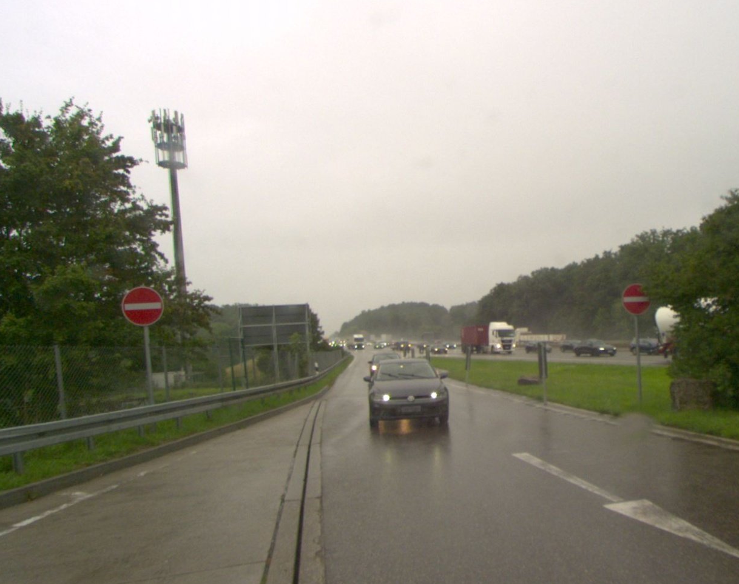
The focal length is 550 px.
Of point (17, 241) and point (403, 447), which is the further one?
point (17, 241)

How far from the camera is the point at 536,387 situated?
61.2ft

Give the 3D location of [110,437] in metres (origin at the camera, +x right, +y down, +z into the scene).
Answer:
(-3.81, 2.29, 9.32)

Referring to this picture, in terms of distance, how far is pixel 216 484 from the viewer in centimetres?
797

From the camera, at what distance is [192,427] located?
1303 cm

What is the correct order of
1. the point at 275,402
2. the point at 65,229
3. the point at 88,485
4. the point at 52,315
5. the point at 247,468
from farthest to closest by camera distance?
1. the point at 275,402
2. the point at 65,229
3. the point at 52,315
4. the point at 247,468
5. the point at 88,485

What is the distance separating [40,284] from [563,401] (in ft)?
44.6

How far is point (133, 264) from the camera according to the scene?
60.2 ft

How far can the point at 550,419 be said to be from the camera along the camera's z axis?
468 inches

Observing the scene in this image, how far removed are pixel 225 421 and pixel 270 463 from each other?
5.17 metres

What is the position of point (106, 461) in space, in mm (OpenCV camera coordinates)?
(-3893, 2665, 9347)

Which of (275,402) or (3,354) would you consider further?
(275,402)

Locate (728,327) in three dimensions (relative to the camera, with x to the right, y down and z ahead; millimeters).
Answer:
(6918, 632, 9428)

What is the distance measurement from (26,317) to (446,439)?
1164cm

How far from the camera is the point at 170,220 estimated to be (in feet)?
63.2

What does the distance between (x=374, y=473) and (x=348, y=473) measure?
428 mm

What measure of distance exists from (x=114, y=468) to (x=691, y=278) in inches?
434

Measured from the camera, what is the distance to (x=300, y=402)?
19.3 metres

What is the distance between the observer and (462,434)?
35.3ft

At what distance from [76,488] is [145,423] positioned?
2429 mm

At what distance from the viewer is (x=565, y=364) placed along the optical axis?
109 feet

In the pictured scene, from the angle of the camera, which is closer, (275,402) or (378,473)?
(378,473)

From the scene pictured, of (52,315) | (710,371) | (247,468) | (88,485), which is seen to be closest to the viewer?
(88,485)
